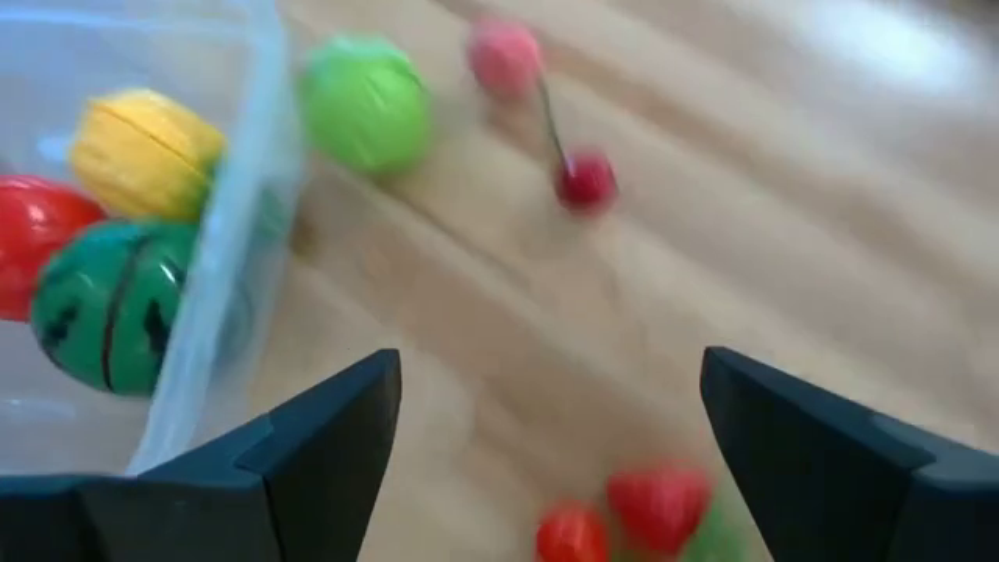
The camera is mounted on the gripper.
The red strawberry @ (659, 503) has a depth from the camera of 165 mm.
In the wrist camera image, the vertical offset of the red strawberry @ (659, 503) from the gripper's pointing line is 69 mm down.
Seen from the wrist camera, the red strawberry @ (659, 503) is offset from the fingertips by 39 mm right.
